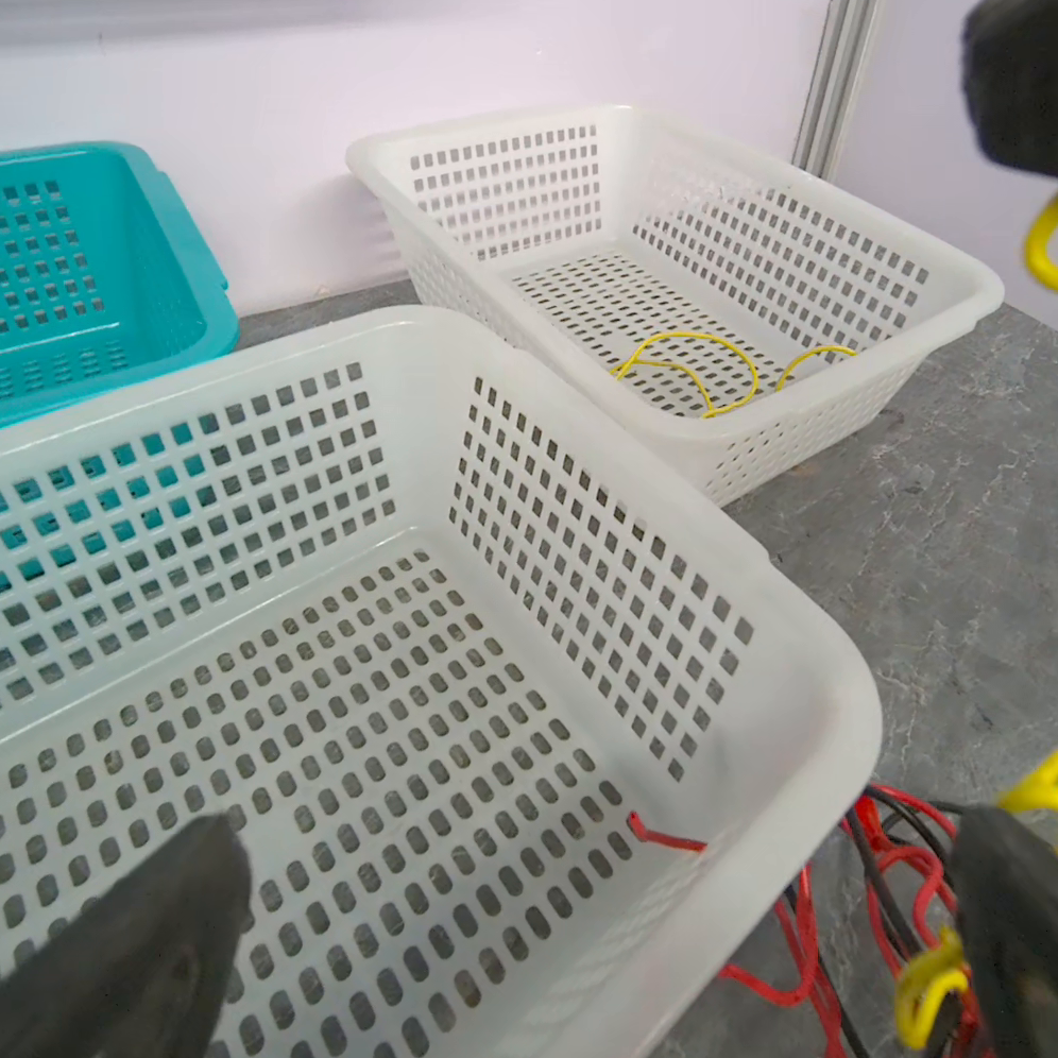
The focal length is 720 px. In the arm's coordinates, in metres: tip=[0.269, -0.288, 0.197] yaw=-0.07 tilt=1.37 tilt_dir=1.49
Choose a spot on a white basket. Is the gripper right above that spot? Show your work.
White basket: pixel (327, 590)
Going straight down, the gripper lands at: (549, 1055)
Error right in the picture ≈ -0.105 m
Error up in the picture ≈ 0.187 m
Picture right, in the arm's axes = (cos(yaw), sin(yaw)) = (cos(-0.07), sin(-0.07)) = (0.998, -0.070)
Picture up, in the arm's axes = (-sin(yaw), cos(yaw)) = (0.070, 0.998)
Move = error right * picture right + error up * picture up = -0.105 * (0.998, -0.070) + 0.187 * (0.070, 0.998) = (-0.092, 0.194) m
Target = tip + move = (0.269, -0.288) + (-0.092, 0.194) = (0.177, -0.094) m
Distance to move = sqrt((-0.092)^2 + 0.194^2) = 0.215 m
Lined up (within 0.02 m)? 0.215 >= 0.02, so no
